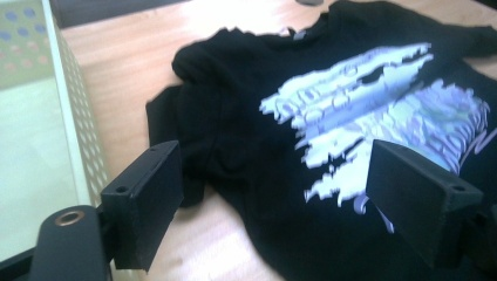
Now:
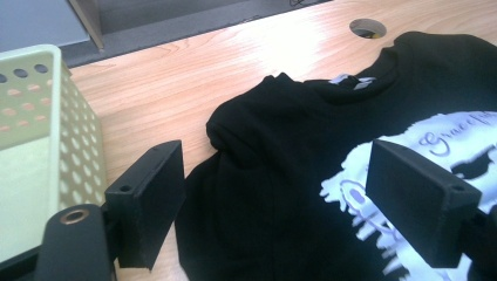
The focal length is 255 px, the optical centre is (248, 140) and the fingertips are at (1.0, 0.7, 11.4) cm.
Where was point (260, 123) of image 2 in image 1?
[216, 59]
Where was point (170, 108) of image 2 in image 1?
[143, 58]
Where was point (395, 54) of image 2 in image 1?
[327, 15]
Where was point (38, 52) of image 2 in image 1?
out of view
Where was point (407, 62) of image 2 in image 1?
[335, 21]
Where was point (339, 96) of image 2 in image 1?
[281, 44]
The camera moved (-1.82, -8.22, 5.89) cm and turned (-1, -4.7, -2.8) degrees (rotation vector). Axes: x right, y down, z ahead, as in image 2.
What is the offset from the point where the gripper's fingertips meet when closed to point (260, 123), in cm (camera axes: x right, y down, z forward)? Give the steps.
Match in image 1: (216, 59)
Lens distortion: small
Without the rotation = (216, 59) rotated by (1, 4.7, 2.8) degrees = (241, 54)
Shift in y = 54 - 123 = -69 px
Pixels from centre = 54 - 140 = -86 px
Depth = (focal length * move down - pixels from centre * move ahead) / shift = (255 * (-8.22) - (-86) * 5.89) / (-69) = (-2096.1 - (-506.54)) / (-69) = -1589.56 / (-69) = 23.0 cm
Right of the camera = (x - centre x) * depth / focal length = (260 - 248) * 23.0 / 255 = 1.1 cm
Down from the camera = (y - centre y) * depth / focal length = (123 - 140) * 23.0 / 255 = -1.5 cm
Offset = (right, down, depth) - fingertips = (1.1, -1.5, 23.0) - (1.0, 0.7, 11.4) = (0.1, -2.2, 11.6) cm
Between the fingers? no
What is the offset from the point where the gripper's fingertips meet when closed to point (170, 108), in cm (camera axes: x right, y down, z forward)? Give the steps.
Match in image 1: (143, 58)
Lens distortion: small
Without the rotation = (143, 58) rotated by (1, 4.7, 2.8) degrees = (170, 51)
Shift in y = 51 - 108 = -57 px
Pixels from centre = 51 - 140 = -89 px
Depth = (focal length * move down - pixels from centre * move ahead) / shift = (255 * (-8.22) - (-89) * 5.89) / (-57) = (-2096.1 - (-524.21)) / (-57) = -1571.89 / (-57) = 27.6 cm
Right of the camera = (x - centre x) * depth / focal length = (170 - 248) * 27.6 / 255 = -8.4 cm
Down from the camera = (y - centre y) * depth / focal length = (108 - 140) * 27.6 / 255 = -3.5 cm
Offset = (right, down, depth) - fingertips = (-8.4, -3.5, 27.6) - (1.0, 0.7, 11.4) = (-9.4, -4.2, 16.2) cm
Between the fingers? no
